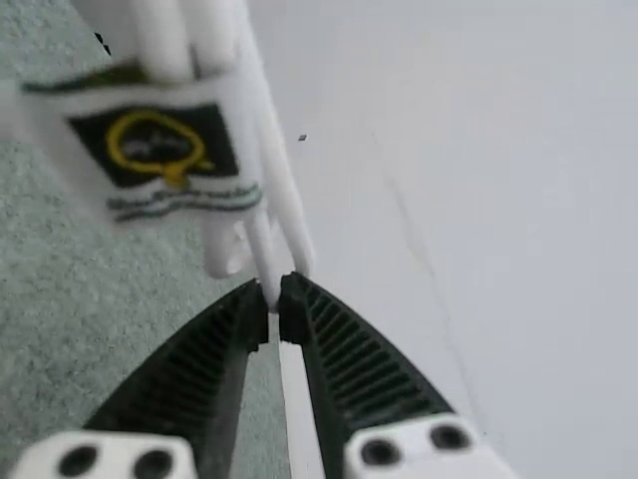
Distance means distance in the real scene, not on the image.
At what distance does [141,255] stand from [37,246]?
0.10 m

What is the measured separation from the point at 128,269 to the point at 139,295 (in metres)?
0.02

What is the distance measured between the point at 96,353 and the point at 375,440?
23.3 centimetres

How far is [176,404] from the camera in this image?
3.52 inches

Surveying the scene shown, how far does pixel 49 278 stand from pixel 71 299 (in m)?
0.02

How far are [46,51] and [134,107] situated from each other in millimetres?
298

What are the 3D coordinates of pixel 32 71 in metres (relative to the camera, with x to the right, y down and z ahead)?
(-0.182, -0.107, 0.295)

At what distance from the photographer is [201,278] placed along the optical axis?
0.42 meters

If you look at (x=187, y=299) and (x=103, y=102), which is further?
(x=187, y=299)

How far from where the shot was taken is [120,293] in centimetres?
30.2

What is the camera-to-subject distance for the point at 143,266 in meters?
0.34

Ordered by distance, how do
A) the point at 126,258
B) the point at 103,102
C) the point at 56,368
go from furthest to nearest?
1. the point at 126,258
2. the point at 56,368
3. the point at 103,102

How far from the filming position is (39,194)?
26.3 centimetres

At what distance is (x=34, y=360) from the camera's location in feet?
0.72

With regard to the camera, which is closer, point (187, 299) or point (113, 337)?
point (113, 337)

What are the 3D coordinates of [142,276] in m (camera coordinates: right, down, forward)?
(-0.126, 0.031, 0.333)

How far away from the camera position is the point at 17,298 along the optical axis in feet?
0.73

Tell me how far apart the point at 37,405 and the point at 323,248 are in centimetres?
39.0

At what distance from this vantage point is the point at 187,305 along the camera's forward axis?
38.3 cm

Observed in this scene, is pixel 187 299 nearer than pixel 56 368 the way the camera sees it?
No

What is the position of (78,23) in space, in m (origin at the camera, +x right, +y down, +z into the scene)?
(-0.192, -0.173, 0.371)

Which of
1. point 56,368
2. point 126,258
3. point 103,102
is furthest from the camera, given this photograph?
point 126,258

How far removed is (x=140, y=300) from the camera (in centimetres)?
32.0
